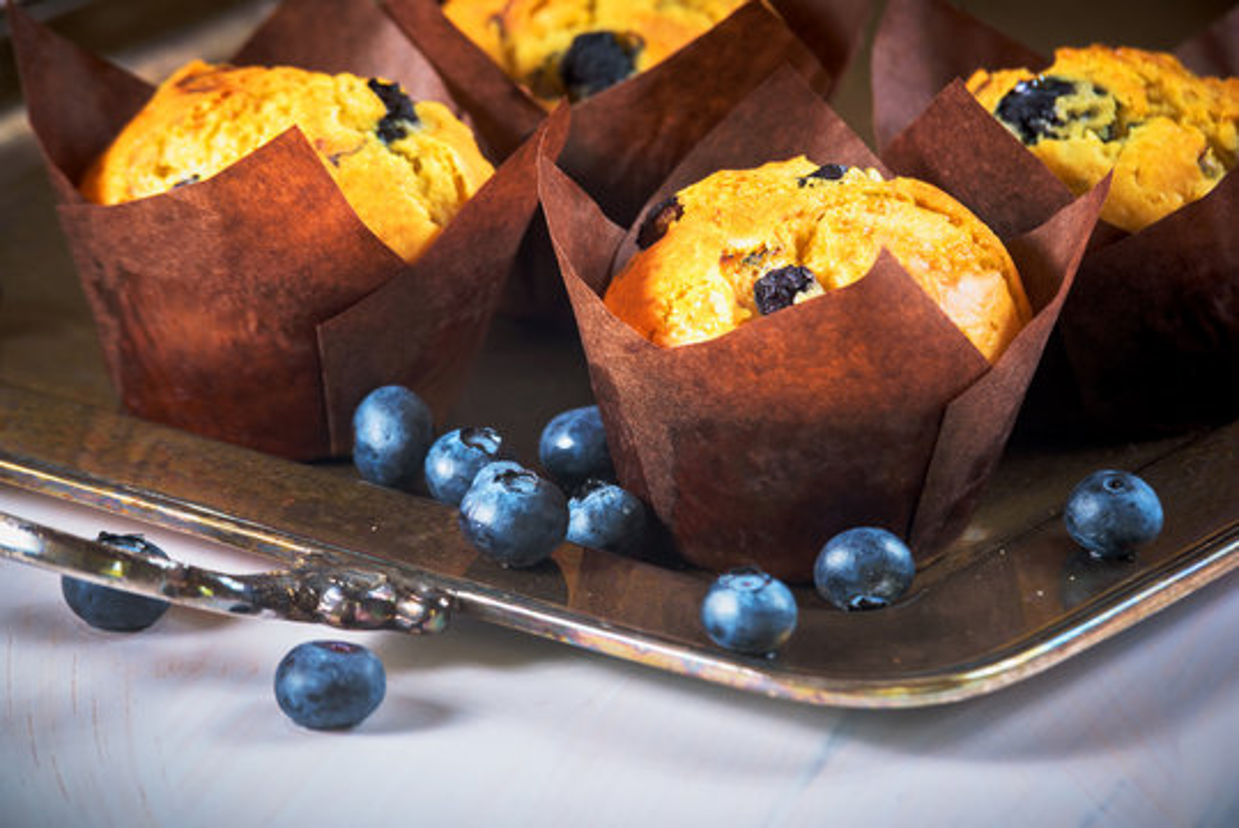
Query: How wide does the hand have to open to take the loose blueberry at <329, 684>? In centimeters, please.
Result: 1.5 cm
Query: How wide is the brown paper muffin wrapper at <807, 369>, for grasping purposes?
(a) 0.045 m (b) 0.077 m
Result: (b) 0.077 m
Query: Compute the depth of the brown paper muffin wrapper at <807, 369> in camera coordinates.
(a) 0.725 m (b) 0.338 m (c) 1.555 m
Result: (b) 0.338 m
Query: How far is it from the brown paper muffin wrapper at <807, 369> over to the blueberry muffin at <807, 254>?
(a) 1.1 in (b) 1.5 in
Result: (a) 1.1 in
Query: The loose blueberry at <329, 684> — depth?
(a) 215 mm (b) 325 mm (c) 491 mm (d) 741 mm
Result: (b) 325 mm
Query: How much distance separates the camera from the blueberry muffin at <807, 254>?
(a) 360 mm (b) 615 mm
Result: (a) 360 mm
